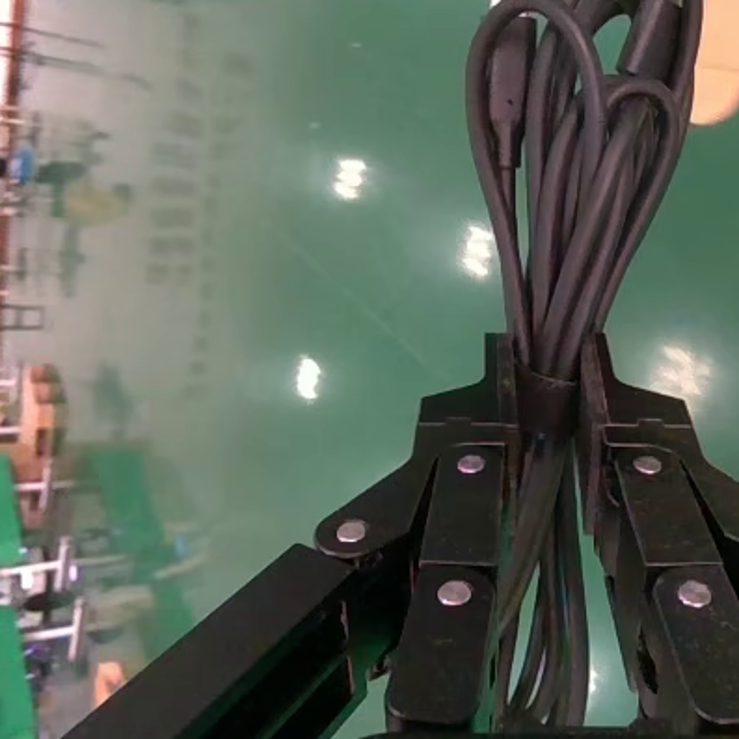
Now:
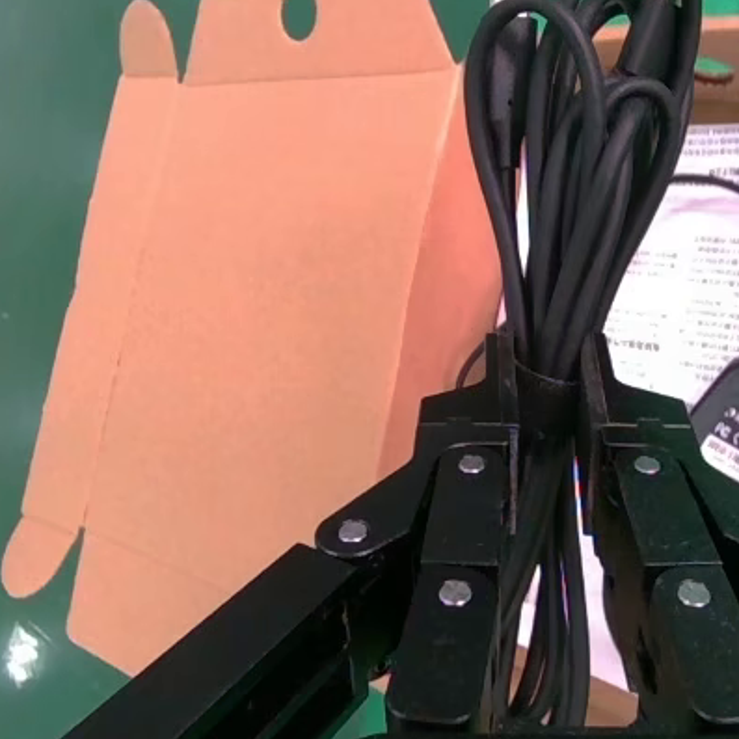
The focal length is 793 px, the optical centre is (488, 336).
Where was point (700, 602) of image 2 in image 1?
on the gripper
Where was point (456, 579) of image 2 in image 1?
on the gripper
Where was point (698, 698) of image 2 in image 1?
on the gripper
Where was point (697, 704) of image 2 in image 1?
on the gripper
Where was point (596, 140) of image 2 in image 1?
moved
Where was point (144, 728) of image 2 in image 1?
on the gripper
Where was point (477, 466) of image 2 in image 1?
on the gripper
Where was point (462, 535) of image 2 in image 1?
on the gripper
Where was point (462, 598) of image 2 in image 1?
on the gripper
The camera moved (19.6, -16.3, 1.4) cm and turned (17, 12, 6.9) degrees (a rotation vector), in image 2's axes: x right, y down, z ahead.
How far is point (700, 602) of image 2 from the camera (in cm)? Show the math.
Same point in image 1: it moves with the camera, so can't triangulate
Depth ≈ 9.1 cm
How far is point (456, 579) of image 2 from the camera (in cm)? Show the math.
Same point in image 1: it moves with the camera, so can't triangulate
Depth ≈ 9.4 cm
